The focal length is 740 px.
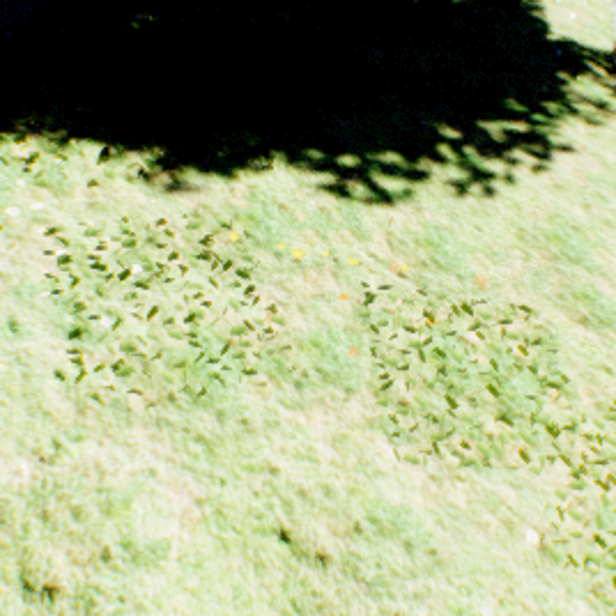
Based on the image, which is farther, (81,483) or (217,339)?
(217,339)

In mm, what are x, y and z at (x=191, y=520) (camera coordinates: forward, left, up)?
(4087, 613, -1136)

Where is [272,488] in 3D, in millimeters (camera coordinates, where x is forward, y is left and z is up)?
(4325, 192, -1029)

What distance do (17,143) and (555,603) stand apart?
4.83 meters

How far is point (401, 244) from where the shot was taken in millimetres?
6015

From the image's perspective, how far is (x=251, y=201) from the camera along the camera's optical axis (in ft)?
19.3

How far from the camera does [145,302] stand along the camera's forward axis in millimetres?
4955

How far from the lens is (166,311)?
4.95m

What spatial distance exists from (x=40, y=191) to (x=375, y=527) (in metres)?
3.28

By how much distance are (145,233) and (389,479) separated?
2.43m

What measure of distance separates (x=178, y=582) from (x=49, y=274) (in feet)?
6.95

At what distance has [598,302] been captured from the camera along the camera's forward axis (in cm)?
622

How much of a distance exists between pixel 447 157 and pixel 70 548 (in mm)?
4889

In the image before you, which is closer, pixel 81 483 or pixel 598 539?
pixel 81 483

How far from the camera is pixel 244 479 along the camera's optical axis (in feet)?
14.2

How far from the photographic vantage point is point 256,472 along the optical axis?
437 centimetres

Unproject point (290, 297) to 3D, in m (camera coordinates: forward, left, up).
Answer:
(5.32, 0.11, 0.09)

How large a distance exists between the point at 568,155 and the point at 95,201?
16.4 ft

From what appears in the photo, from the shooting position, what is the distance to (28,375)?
4395mm

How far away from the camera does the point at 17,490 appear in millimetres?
3959
